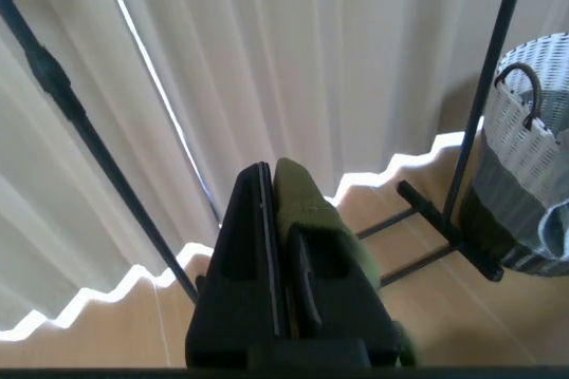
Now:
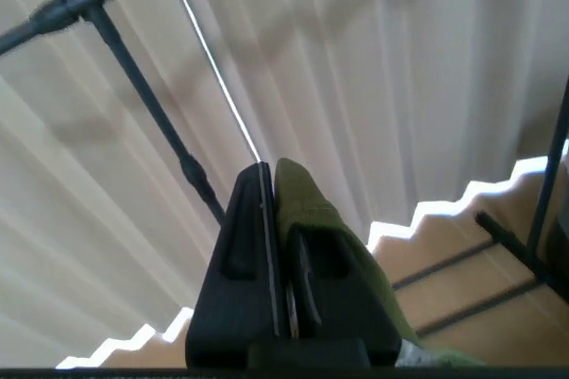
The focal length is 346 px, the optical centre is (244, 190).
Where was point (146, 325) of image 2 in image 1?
[33, 311]
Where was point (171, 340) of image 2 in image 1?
[66, 326]
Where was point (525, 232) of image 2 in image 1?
[441, 202]
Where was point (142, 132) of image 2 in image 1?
[1, 43]
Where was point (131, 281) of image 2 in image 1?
[6, 252]
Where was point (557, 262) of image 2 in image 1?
[469, 227]
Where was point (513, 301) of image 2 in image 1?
[430, 268]
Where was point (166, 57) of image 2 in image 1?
out of view
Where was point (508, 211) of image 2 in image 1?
[427, 182]
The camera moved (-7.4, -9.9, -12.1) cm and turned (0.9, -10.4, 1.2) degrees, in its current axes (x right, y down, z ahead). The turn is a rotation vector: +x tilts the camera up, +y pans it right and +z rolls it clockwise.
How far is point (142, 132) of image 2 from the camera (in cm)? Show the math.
Match in image 1: (1, 43)
Lens distortion: small
Without the rotation = (1, 43) rotated by (-0.9, 10.4, -1.2) degrees = (84, 68)
Disparity in y = 68 - 132 = -64 px
Pixels from centre = 68 - 190 = -122 px
Depth = (focal length * move down - pixels from centre * move ahead) / disparity = (346 * (-9.9) - (-122) * (-12.1)) / (-64) = (-3425.4 - 1476.2) / (-64) = -4901.6 / (-64) = 76.6 cm
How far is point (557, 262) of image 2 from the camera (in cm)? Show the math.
Match in image 1: (469, 227)
Lens distortion: small
Without the rotation = (469, 227) rotated by (-0.9, 10.4, -1.2) degrees = (573, 232)
Disparity in y = 232 - 262 = -30 px
Pixels from centre = 232 - 190 = 42 px
Depth = (focal length * move down - pixels from centre * move ahead) / disparity = (346 * (-9.9) - 42 * (-12.1)) / (-30) = (-3425.4 - (-508.2)) / (-30) = -2917.2 / (-30) = 97.2 cm
